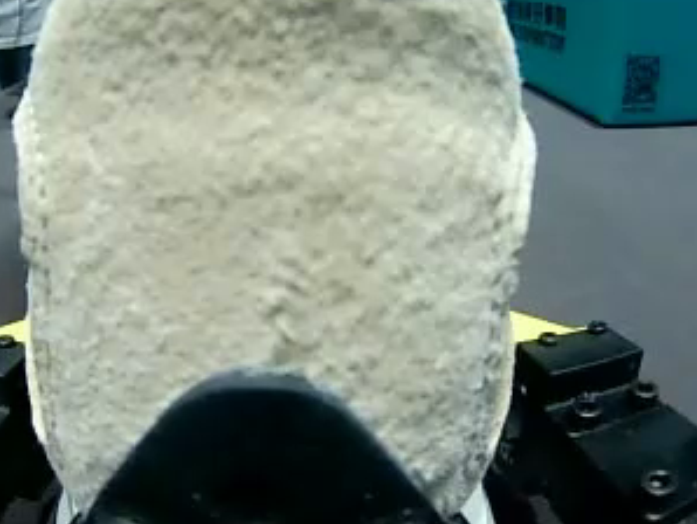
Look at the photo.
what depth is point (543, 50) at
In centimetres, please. Depth: 44.6 cm.
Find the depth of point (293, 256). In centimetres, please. 5.2 cm, roughly.
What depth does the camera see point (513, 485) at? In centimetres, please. Somewhere near 8.2 cm.
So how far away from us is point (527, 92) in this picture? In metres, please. Depth: 0.475 m.
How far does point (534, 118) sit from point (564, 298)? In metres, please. That's roughly 0.258 m.
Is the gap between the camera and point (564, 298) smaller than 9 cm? nope
